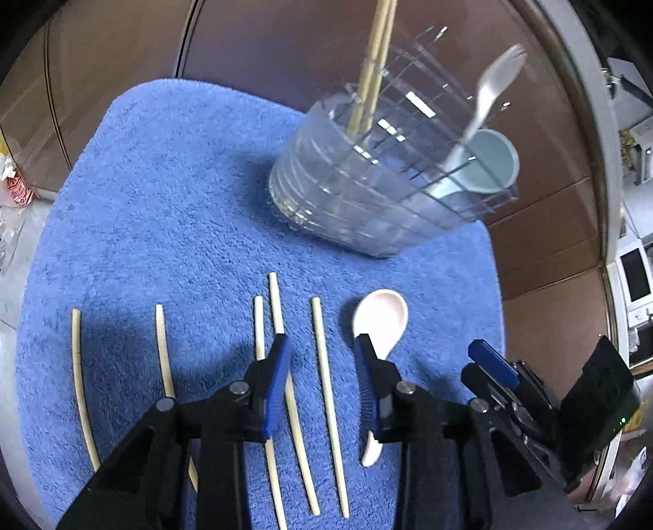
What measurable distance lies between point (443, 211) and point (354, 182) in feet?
0.244

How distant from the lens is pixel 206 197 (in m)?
0.185

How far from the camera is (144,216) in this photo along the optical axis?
0.507 feet

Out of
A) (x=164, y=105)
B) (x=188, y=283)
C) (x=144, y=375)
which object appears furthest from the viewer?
(x=164, y=105)

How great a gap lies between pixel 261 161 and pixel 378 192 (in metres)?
0.125

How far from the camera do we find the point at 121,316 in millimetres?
130

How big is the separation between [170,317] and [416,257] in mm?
263

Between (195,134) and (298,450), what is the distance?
0.294 meters

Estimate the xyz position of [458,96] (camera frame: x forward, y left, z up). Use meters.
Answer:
(0.201, -0.155, 0.204)

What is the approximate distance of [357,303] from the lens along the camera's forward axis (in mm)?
227

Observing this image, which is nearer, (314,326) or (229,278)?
(229,278)

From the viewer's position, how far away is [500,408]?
13.8 centimetres

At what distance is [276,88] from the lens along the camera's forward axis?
0.739ft

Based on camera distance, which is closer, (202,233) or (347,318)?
(202,233)

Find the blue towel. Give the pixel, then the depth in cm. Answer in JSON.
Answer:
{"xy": [163, 204], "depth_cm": 16.5}

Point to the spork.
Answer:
(494, 86)

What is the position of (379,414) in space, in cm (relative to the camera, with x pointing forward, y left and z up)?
(6.5, -1.6, -4.1)

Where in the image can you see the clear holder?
(367,175)

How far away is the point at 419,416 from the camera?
6.0 cm

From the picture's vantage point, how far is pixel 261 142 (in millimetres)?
227
